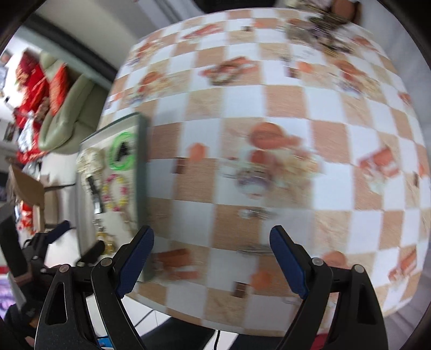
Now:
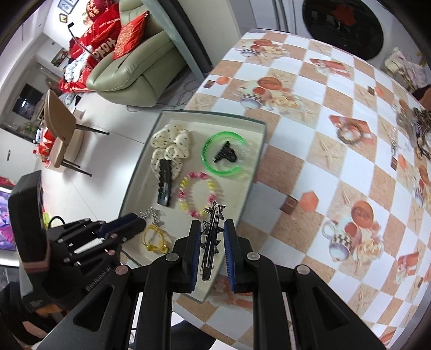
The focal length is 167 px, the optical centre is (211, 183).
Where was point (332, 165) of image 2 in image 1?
[212, 110]
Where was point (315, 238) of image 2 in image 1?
[214, 183]
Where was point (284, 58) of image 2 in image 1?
[160, 50]
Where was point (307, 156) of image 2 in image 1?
[184, 116]
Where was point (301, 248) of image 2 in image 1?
[206, 199]
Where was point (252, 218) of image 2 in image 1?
[154, 192]
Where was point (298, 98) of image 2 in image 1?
[172, 76]
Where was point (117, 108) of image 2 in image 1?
[73, 158]
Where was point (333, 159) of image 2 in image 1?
[213, 105]
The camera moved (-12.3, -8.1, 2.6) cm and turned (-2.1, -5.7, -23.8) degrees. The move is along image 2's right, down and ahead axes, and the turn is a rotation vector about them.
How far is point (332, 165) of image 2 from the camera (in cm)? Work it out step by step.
Match in image 1: (212, 110)
Lens distortion: too large to triangulate
Depth ≈ 21.4 cm
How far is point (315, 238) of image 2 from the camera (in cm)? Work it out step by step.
Match in image 1: (214, 183)
Lens distortion: too large to triangulate
Depth ≈ 20.2 cm
